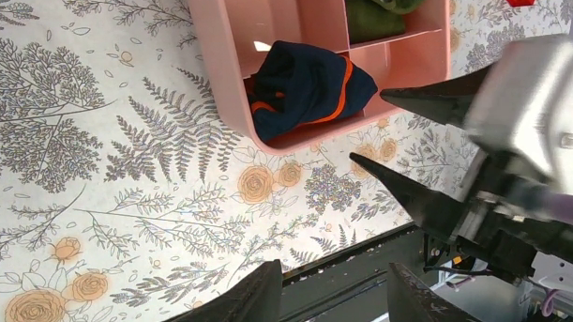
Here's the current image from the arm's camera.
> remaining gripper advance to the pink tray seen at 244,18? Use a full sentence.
Measured along the approach axis, the fingertips are short of the pink tray seen at 244,18 by 11.2 inches.
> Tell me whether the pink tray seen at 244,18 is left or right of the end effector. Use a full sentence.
The side of the gripper that the pink tray seen at 244,18 is on is the left.
